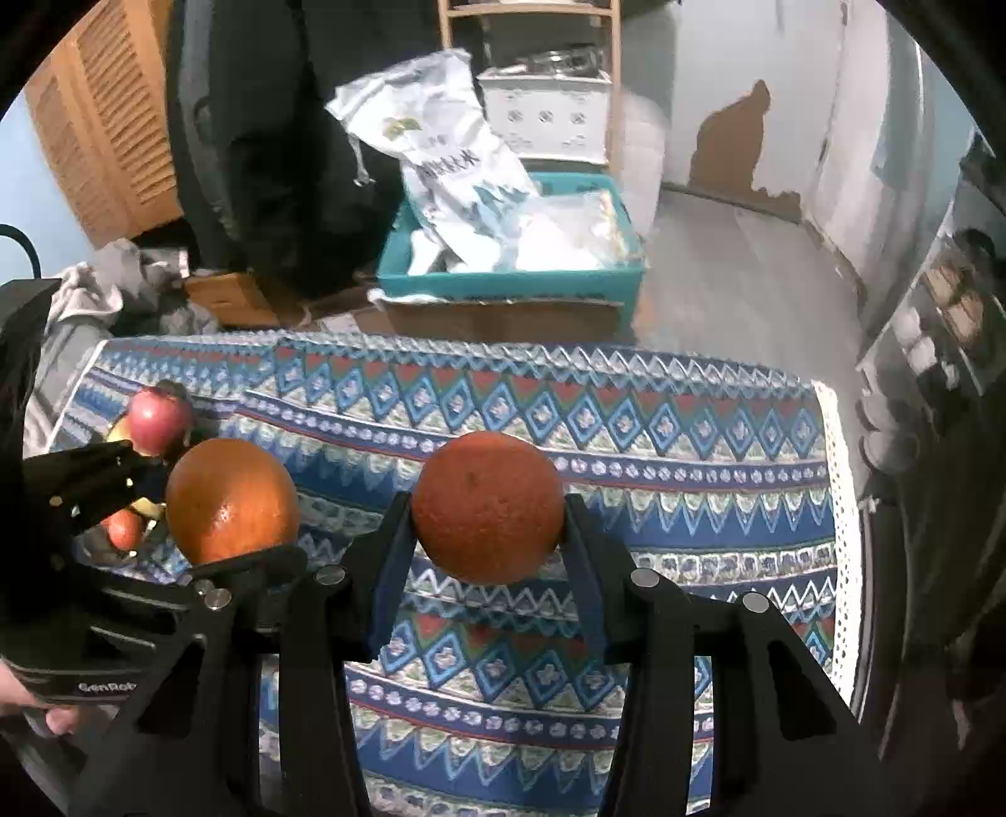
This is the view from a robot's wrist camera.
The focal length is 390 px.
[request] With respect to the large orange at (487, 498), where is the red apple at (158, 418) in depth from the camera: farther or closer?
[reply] Farther.
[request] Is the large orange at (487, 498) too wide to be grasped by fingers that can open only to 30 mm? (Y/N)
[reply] Y.
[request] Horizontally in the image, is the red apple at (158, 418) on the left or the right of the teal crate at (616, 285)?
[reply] Left.
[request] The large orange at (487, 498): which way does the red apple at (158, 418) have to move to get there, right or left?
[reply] Right.
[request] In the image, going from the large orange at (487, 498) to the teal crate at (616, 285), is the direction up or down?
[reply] Up.
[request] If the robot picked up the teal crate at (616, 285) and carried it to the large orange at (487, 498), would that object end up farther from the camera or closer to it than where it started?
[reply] Closer.
